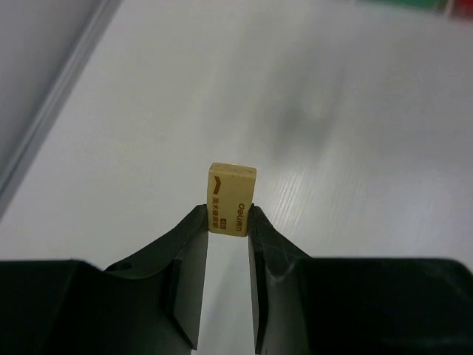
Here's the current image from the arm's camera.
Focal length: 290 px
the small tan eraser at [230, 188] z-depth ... 14 cm.
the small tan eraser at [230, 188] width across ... 2 cm.
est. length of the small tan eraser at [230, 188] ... 3 cm.
